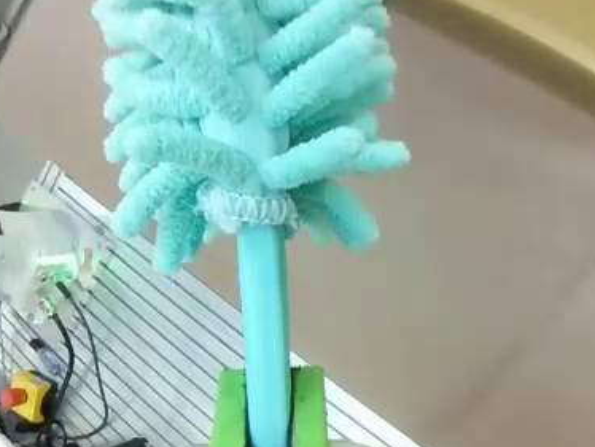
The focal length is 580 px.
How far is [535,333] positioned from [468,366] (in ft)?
0.279

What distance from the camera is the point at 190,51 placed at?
0.108 metres

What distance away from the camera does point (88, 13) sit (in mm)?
862

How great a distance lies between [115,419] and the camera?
0.949 m

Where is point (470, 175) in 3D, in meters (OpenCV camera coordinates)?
(0.197, -0.055, 0.634)

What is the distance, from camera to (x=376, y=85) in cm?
12.0

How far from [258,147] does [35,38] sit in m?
0.965

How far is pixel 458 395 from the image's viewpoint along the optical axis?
62.0cm

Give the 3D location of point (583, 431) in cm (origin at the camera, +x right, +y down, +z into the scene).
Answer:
(32.4, 22.9, 56.3)

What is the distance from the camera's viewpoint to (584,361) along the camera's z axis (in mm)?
570

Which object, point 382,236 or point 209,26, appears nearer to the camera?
point 209,26

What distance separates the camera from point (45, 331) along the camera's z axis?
100.7 cm

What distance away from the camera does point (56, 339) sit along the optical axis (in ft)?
3.270

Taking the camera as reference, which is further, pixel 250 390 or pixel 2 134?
pixel 2 134

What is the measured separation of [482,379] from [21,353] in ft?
2.850

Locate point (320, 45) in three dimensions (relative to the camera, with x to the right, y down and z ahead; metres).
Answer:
(0.005, -0.036, 0.113)

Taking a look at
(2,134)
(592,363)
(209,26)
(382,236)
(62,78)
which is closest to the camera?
(209,26)

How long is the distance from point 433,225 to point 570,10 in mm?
287

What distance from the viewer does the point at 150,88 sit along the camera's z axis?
117 millimetres

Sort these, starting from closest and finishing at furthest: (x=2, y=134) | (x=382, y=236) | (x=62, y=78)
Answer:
(x=382, y=236) < (x=62, y=78) < (x=2, y=134)

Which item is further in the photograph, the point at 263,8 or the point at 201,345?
the point at 201,345

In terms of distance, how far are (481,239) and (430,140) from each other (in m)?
0.128

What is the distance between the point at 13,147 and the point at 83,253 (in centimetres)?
141.3
